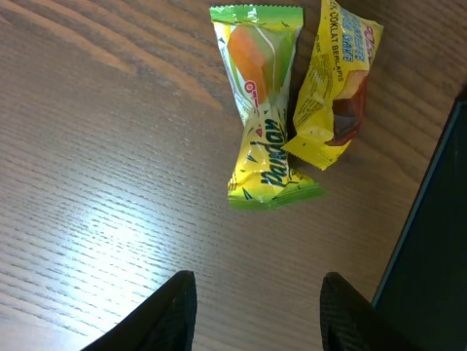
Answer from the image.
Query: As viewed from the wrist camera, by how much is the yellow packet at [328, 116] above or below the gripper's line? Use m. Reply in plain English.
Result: In the tool frame, the up-or-down offset from the tool line to the yellow packet at [328, 116] is 0.022 meters up.
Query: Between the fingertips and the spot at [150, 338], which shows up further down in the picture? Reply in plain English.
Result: The spot at [150, 338] is further down in the picture.
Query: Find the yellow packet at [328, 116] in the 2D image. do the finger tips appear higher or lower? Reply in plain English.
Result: In the 2D image, the finger tips appear lower than the yellow packet at [328, 116].
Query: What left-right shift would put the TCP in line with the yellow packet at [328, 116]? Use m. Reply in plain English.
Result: The left/right gap between the gripper fingers and the yellow packet at [328, 116] measures 0.042 meters right.
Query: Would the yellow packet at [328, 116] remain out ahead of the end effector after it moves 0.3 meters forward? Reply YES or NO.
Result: NO.
